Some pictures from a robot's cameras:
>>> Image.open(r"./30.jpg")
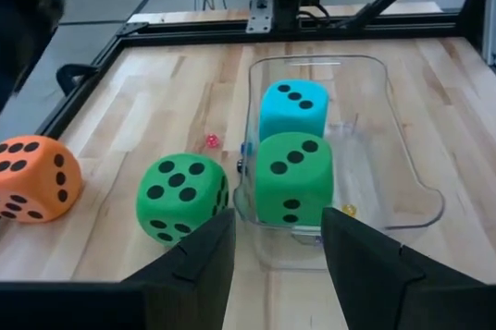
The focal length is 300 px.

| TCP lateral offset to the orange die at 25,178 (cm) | left by 25.8 |
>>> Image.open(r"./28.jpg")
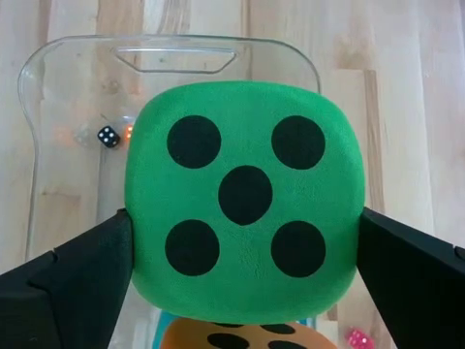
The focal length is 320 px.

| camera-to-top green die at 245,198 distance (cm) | 9.8 |
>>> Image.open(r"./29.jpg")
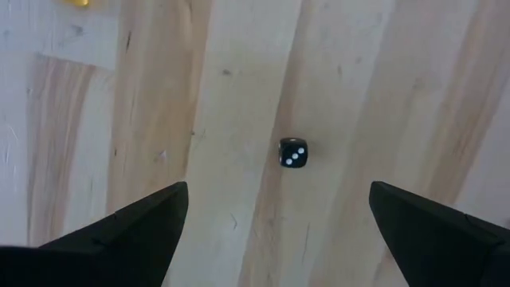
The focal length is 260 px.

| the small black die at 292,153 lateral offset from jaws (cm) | right by 0.8 |
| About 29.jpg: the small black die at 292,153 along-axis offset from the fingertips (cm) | 2.9 |
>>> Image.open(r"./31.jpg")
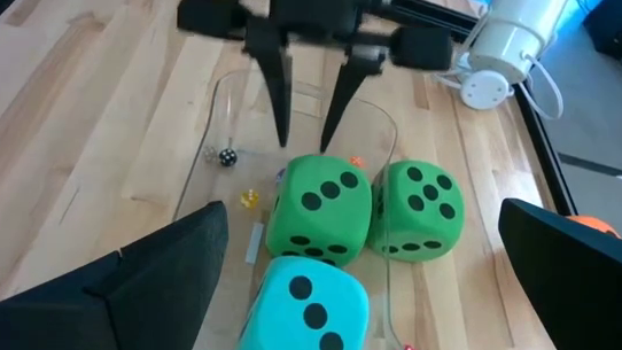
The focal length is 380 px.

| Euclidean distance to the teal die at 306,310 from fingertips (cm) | 17.3 |
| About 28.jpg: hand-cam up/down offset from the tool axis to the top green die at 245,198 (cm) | up by 1.4 |
